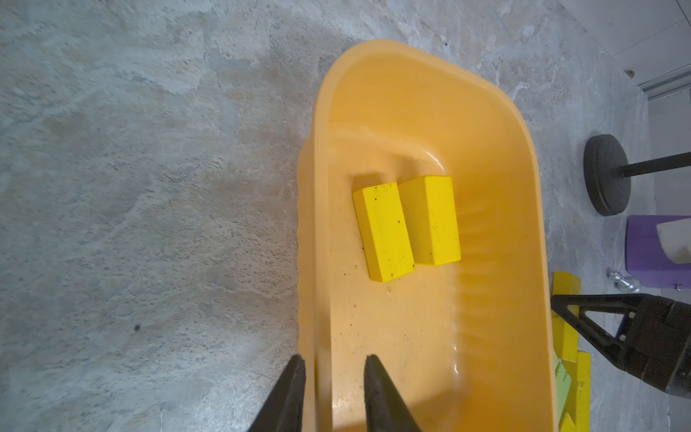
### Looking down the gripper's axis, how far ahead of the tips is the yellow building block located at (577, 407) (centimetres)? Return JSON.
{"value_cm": 7.8}

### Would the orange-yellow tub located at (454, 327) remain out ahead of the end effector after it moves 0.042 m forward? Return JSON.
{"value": true}

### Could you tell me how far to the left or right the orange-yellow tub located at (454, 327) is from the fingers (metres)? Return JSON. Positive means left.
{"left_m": -0.099}

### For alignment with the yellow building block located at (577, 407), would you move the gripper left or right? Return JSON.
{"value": "right"}

